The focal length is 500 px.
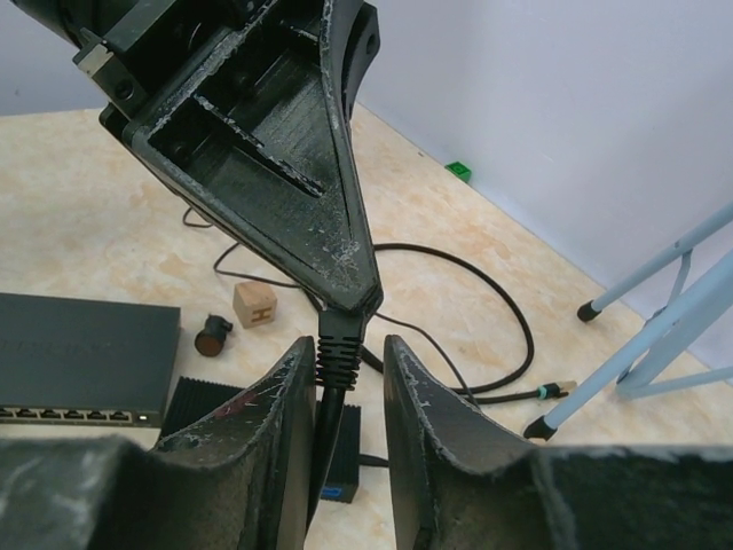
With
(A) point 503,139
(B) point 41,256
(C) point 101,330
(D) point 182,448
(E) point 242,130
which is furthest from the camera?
(A) point 503,139

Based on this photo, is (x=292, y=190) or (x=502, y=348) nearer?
(x=292, y=190)

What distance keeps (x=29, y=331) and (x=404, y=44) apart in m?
0.688

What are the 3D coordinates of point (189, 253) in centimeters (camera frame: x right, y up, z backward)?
(-17.9, 2.1, -50.1)

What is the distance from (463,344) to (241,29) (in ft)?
1.331

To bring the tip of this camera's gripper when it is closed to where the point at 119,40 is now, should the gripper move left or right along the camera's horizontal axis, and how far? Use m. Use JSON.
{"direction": "left", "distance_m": 0.066}

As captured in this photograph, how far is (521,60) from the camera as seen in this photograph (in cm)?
67.6

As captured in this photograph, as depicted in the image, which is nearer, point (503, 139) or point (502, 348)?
point (502, 348)

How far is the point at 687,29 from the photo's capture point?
0.532m

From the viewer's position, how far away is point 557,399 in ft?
1.574

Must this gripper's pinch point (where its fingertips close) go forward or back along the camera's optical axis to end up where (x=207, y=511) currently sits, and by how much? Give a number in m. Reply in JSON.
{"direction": "back", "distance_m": 0.102}

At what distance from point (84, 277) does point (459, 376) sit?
35.7 cm

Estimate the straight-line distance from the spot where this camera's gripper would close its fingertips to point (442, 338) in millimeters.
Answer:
365

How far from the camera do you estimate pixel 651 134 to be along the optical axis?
588 mm

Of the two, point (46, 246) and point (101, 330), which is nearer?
point (101, 330)

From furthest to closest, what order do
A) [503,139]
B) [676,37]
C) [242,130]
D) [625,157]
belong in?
[503,139]
[625,157]
[676,37]
[242,130]

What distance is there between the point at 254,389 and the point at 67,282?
1.353 feet

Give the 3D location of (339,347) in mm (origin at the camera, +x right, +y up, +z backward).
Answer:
(-8, -21, -141)

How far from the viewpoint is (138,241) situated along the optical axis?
0.495 metres

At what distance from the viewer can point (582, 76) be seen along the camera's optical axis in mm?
625

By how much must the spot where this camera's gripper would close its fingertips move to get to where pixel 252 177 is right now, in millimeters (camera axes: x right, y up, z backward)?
(-30, 52, -3)

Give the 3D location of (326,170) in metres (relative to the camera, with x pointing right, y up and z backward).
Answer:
(-0.012, 0.032, -0.150)

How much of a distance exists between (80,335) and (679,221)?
0.642 m

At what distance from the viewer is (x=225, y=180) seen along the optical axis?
15.3cm

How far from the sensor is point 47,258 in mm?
449

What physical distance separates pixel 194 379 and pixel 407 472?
0.322 metres

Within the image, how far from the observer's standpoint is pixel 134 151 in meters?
0.145
